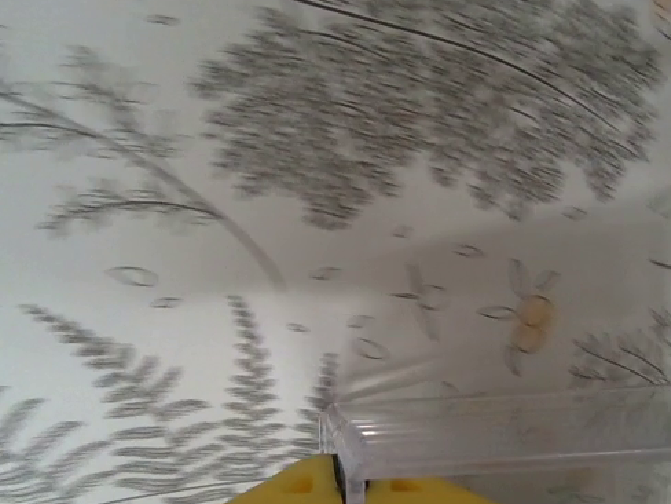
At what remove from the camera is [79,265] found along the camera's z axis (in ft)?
0.38

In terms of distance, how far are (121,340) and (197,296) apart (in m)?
0.02

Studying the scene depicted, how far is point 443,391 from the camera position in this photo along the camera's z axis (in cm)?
14.5

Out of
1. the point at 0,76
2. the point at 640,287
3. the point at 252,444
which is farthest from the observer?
the point at 640,287

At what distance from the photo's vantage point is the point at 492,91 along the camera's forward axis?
0.442 ft

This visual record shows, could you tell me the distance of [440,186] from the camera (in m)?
0.14

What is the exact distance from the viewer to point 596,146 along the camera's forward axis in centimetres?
14.5

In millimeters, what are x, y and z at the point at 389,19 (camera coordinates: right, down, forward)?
(12, -53, 125)

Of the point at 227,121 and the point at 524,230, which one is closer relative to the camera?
the point at 227,121

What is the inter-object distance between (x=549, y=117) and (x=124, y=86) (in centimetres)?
10.3

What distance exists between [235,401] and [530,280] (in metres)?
0.08

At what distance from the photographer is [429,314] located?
140mm

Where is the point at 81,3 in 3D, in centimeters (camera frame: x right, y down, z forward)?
(-5.0, -4.9, 10.9)

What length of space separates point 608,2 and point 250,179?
0.10 m

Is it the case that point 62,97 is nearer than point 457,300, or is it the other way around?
point 62,97

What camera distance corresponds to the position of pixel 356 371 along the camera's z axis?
137mm

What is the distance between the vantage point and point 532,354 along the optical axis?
151mm
